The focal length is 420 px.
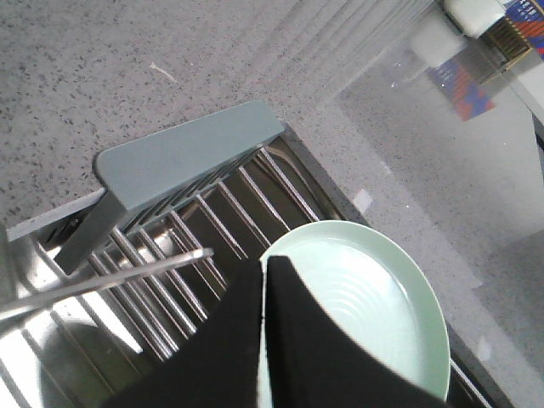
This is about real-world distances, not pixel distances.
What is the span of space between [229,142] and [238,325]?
235mm

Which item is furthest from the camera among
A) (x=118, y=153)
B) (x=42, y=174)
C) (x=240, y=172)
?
(x=240, y=172)

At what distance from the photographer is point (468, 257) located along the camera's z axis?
490 mm

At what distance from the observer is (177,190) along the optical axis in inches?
10.60

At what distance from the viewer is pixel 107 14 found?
301mm

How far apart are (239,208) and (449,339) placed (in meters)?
0.22

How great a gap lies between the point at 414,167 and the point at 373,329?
0.841 ft

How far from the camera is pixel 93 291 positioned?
228 millimetres

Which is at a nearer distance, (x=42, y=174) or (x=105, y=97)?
(x=42, y=174)

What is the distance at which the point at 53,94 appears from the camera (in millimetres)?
232

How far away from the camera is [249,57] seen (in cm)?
40.7

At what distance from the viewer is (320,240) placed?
13.80 inches

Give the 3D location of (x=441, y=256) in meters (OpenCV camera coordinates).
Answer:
(0.191, 0.073, 0.447)

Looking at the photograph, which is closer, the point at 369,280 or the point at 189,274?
the point at 189,274

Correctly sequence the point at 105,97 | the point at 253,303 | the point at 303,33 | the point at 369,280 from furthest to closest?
the point at 303,33, the point at 369,280, the point at 105,97, the point at 253,303

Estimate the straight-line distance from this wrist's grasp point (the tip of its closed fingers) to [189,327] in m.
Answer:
0.14

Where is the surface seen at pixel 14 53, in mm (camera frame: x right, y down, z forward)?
(-133, -73, 231)

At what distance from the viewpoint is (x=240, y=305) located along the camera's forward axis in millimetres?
90

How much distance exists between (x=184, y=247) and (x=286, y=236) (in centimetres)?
8.3

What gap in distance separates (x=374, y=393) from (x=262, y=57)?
39.9 centimetres

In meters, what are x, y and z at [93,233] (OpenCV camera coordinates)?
(-0.094, 0.026, 0.239)

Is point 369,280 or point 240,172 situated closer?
point 369,280

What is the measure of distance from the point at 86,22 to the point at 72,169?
12.2 cm

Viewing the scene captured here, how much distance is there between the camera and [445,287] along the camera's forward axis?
41.5cm

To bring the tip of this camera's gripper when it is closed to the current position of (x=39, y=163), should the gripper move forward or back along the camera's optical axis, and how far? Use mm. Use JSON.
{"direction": "forward", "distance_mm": 85}

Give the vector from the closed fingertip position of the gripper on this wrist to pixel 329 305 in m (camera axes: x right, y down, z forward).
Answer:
(0.056, 0.066, 0.223)

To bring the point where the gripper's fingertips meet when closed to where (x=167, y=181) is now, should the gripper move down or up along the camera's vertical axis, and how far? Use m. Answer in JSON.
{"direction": "up", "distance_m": 0.034}
